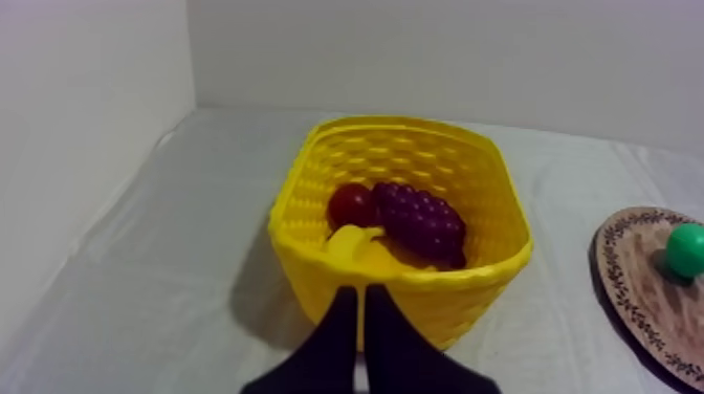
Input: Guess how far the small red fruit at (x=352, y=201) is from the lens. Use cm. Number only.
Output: 40.4
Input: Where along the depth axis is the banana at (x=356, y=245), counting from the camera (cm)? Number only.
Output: 38.2
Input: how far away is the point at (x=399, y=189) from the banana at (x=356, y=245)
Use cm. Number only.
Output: 7.3
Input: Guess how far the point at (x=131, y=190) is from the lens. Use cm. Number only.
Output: 50.0
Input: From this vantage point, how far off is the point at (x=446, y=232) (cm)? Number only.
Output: 36.4
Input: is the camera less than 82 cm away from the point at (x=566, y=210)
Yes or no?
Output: Yes.
